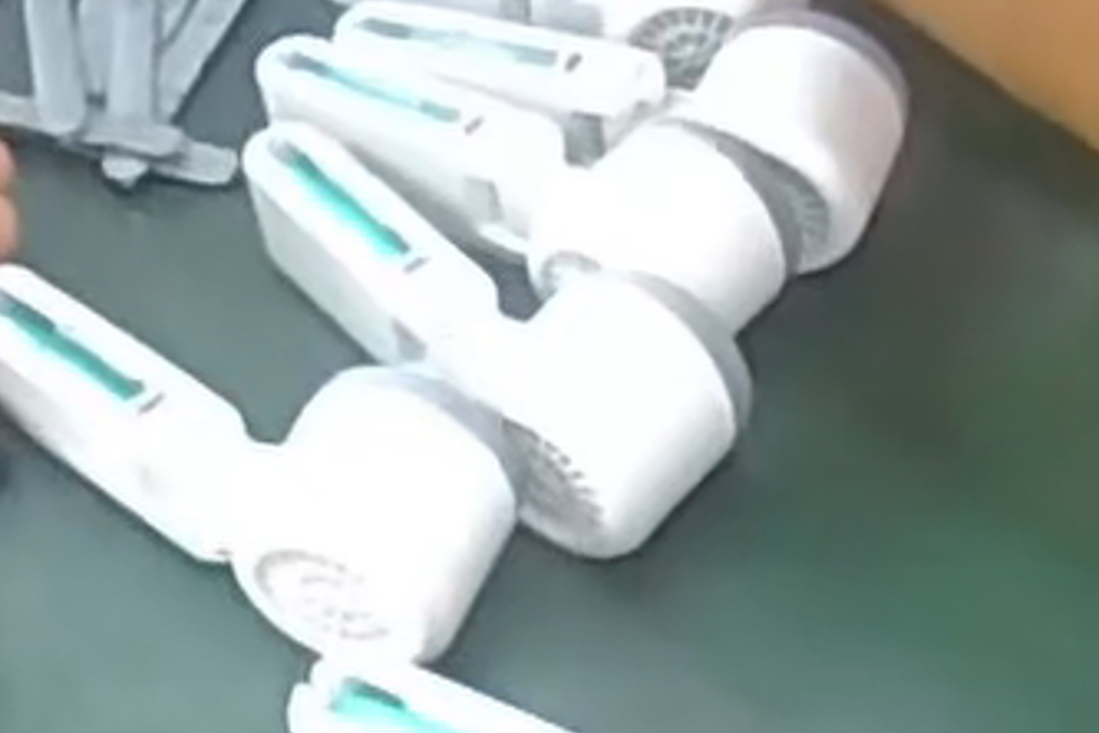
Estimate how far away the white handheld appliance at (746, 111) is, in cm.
66.3
